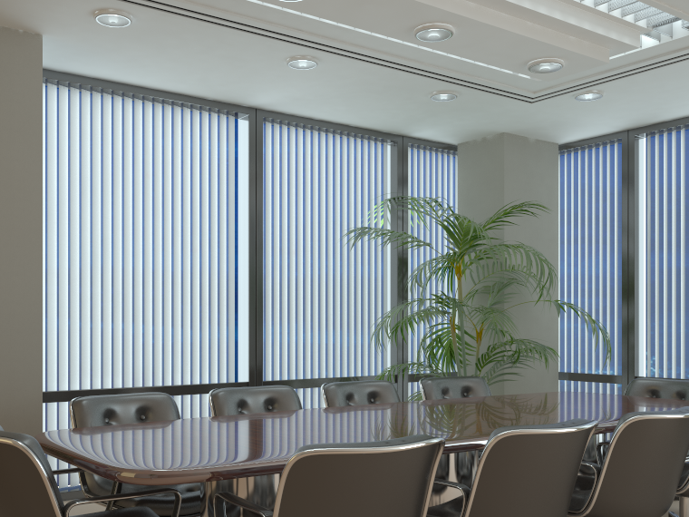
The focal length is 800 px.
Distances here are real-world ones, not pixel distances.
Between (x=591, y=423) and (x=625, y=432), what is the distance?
417 mm

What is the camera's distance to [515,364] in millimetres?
6780

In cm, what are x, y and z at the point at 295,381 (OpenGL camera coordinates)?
(-42, -105, -679)

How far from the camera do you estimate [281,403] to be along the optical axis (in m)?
5.03

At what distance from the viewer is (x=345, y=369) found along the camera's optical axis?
7249 mm

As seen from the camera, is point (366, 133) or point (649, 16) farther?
point (366, 133)

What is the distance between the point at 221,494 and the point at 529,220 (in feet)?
17.9

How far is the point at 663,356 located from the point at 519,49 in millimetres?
3720

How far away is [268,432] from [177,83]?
3.31 meters

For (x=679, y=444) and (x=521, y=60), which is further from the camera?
(x=521, y=60)

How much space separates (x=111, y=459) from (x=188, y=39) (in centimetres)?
308

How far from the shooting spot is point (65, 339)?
5.72 metres

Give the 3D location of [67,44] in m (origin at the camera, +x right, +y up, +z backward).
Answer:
(-1.77, 1.36, -5.21)

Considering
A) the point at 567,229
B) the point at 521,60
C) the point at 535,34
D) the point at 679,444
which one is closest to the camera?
the point at 679,444

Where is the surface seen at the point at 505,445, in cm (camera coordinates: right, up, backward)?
(61, -71, -301)

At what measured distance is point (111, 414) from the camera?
4.34 meters

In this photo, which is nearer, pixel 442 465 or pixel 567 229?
pixel 442 465

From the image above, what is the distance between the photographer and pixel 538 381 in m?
7.70

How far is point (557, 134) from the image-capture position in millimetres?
7707

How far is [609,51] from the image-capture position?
16.8 ft

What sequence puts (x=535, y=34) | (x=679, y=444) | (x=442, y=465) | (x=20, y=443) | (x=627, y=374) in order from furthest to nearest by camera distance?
(x=627, y=374) > (x=535, y=34) > (x=442, y=465) > (x=679, y=444) > (x=20, y=443)

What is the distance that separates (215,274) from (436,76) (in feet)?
7.58

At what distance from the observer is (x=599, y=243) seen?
7.86 m
